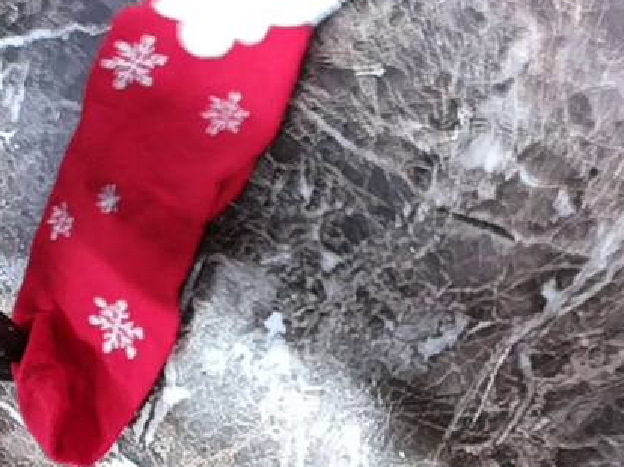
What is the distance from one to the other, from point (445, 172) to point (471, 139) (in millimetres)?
11

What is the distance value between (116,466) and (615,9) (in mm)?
223

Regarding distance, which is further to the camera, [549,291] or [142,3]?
[142,3]

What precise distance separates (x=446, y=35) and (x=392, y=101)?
0.025 m

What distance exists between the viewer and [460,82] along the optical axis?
13.3 centimetres

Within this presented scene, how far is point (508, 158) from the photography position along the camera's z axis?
0.419 feet

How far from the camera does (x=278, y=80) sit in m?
0.147

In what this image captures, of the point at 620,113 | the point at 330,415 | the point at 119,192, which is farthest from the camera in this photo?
the point at 119,192

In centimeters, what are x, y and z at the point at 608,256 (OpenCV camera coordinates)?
(7.5, 0.5, 11.7)

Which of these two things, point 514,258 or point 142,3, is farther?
point 142,3

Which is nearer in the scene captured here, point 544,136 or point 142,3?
point 544,136

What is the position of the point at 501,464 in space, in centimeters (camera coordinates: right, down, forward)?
(5.2, 6.1, 12.3)

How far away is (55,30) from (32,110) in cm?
3.7

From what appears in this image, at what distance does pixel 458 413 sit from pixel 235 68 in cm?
11.8

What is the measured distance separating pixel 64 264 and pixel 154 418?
0.064 m

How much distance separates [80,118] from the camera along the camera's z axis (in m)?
0.169

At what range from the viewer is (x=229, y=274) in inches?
6.15

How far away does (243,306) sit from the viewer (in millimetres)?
154

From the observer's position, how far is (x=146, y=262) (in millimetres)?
159

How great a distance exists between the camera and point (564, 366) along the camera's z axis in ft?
0.392

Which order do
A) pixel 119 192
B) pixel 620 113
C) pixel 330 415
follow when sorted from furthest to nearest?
1. pixel 119 192
2. pixel 330 415
3. pixel 620 113

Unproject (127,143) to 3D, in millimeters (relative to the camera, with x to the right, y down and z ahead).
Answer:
(-60, -30, 161)

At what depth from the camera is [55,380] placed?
0.512 feet
